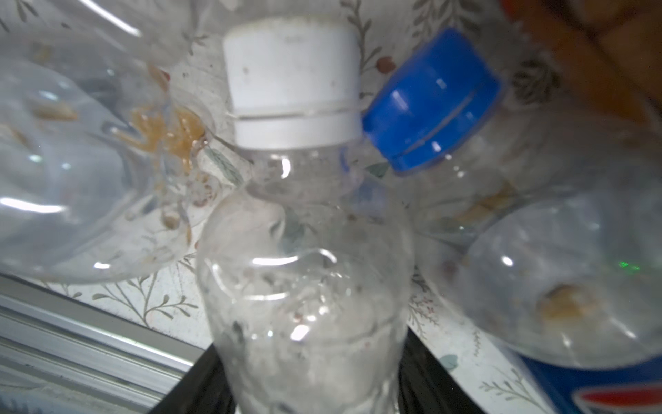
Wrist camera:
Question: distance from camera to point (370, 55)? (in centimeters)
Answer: 8.3

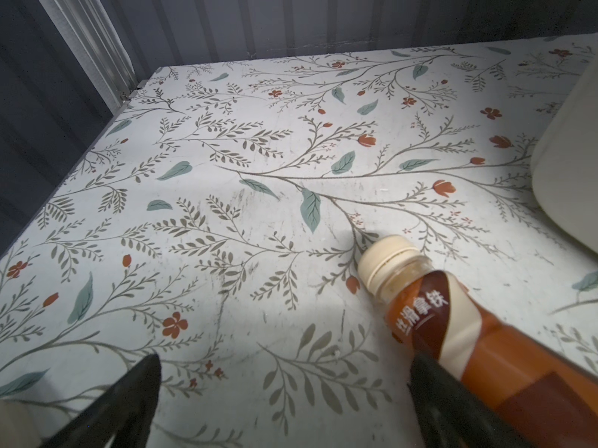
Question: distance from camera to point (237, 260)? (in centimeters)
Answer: 16.6

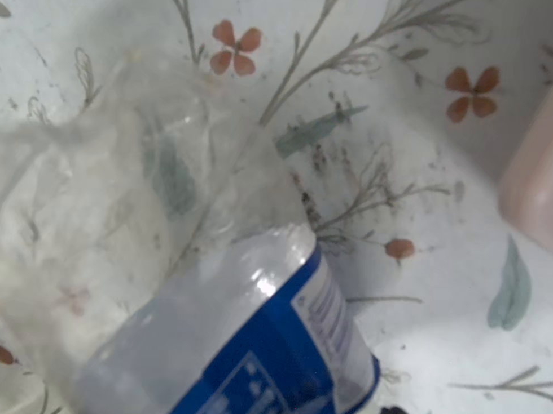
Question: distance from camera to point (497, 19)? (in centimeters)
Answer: 9.9

